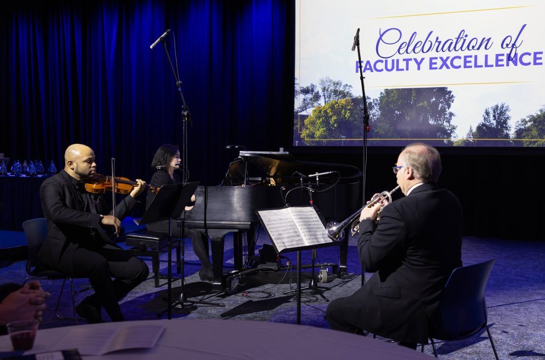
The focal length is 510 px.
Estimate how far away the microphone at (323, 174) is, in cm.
453.3
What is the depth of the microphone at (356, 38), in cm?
450.8
